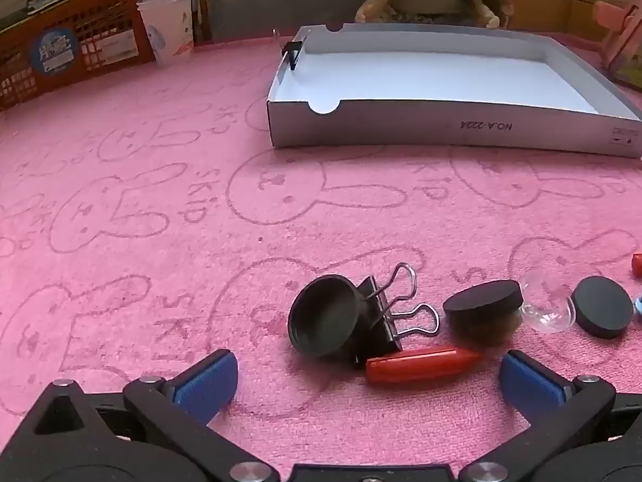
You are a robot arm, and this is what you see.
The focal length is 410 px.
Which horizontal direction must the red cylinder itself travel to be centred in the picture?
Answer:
left
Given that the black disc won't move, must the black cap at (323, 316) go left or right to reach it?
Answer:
right
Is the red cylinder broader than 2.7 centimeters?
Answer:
no
